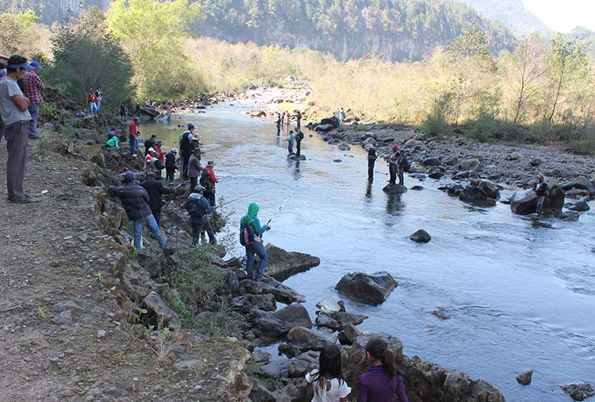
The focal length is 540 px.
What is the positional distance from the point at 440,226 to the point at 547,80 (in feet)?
88.6

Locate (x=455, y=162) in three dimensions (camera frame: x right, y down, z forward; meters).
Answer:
(8.50, -2.09, 28.86)

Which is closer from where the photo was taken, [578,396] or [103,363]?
[103,363]

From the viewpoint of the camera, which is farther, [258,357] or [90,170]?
[90,170]

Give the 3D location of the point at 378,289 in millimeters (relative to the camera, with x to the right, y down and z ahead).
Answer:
(1683, 1839, 11125)

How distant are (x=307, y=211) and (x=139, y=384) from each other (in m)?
13.8

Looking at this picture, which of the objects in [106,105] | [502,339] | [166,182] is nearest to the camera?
[502,339]

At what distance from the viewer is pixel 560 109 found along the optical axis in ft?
124

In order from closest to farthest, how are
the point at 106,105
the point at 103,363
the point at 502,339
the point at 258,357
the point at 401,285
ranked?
the point at 103,363 < the point at 258,357 < the point at 502,339 < the point at 401,285 < the point at 106,105

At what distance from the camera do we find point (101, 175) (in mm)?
12742

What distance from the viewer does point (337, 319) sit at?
397 inches

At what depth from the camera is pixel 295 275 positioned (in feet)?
40.9

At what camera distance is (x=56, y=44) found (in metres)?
34.2

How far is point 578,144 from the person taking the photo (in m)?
32.2

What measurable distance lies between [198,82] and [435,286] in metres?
59.6

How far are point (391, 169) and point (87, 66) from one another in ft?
72.6

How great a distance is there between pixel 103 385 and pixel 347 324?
5318 mm

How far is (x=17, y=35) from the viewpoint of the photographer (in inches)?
1580

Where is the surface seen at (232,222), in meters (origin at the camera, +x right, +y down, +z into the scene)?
(-1.89, 0.62, 15.55)

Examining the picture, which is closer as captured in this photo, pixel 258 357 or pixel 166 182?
pixel 258 357

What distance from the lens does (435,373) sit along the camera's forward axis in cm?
701

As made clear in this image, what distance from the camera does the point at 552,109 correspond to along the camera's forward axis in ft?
124

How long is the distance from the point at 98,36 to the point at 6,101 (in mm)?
31050
